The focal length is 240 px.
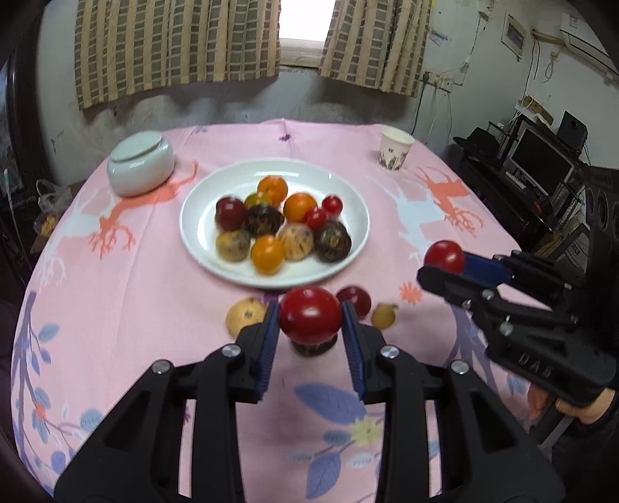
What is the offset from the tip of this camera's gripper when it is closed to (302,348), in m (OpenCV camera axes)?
(-0.006, 0.060, 0.076)

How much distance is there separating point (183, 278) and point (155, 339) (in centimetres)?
8.2

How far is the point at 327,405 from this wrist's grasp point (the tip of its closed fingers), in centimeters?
12.6

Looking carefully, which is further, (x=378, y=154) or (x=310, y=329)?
(x=378, y=154)

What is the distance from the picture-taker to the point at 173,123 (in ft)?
2.746

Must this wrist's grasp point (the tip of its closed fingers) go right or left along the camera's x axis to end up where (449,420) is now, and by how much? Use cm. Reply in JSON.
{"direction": "right", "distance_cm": 4.4}

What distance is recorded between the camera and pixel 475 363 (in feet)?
0.706

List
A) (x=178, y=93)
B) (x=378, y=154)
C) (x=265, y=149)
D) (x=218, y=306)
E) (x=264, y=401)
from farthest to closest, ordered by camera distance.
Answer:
(x=178, y=93), (x=378, y=154), (x=265, y=149), (x=218, y=306), (x=264, y=401)

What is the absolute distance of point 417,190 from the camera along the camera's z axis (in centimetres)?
43.7

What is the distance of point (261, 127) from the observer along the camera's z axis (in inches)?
21.61

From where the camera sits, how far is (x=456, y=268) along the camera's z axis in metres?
0.132

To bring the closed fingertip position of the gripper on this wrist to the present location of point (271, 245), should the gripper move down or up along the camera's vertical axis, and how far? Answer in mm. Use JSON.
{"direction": "up", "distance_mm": 35}

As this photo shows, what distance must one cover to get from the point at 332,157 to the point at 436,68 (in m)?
1.009

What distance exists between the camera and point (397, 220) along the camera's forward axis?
0.372 metres

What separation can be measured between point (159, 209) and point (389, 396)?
37.8 cm

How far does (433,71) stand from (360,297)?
127.4 centimetres

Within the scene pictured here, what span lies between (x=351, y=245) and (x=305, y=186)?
15.9cm

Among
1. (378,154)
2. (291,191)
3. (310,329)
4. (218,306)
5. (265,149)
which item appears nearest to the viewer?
(310,329)

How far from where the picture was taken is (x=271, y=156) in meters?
0.443

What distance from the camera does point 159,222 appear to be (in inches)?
11.83

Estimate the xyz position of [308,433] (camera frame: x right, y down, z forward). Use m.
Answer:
(-0.001, 0.168, 0.164)

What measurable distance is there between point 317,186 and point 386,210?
0.124 meters

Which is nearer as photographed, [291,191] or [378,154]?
[291,191]

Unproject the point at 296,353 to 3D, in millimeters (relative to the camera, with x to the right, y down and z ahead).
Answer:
(-13, 106, 217)

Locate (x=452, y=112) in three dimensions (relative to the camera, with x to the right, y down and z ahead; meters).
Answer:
(0.827, -0.770, 1.035)

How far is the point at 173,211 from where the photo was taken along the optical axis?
318 millimetres
